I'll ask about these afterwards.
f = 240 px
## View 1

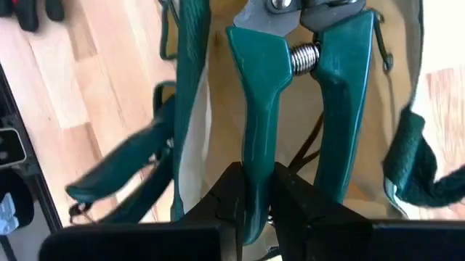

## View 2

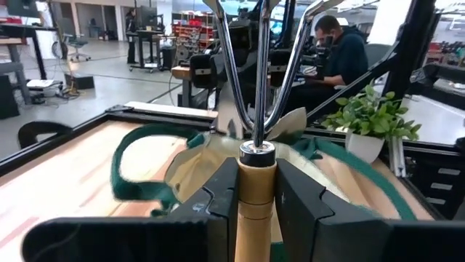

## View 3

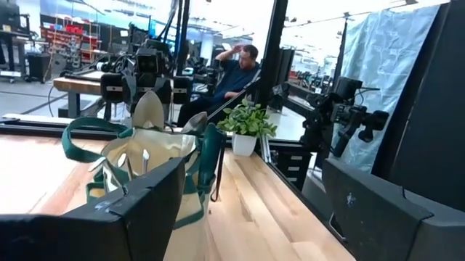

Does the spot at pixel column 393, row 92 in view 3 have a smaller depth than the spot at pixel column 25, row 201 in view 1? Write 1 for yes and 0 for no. 0
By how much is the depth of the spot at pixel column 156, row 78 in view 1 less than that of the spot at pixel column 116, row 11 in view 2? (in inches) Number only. 180.1
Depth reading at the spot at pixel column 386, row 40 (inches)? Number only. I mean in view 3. 56.6
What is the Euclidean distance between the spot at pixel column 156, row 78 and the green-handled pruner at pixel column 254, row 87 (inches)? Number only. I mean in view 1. 8.0
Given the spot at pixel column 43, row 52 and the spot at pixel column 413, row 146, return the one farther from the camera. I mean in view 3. spot at pixel column 43, row 52
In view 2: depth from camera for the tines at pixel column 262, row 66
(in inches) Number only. 3.7
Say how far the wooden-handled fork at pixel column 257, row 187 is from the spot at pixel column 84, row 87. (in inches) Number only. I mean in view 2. 187.2
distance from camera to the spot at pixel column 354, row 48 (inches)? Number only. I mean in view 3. 63.4
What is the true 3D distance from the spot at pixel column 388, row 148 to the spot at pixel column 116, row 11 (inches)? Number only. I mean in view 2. 224.8
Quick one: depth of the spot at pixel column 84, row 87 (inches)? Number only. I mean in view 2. 157.9
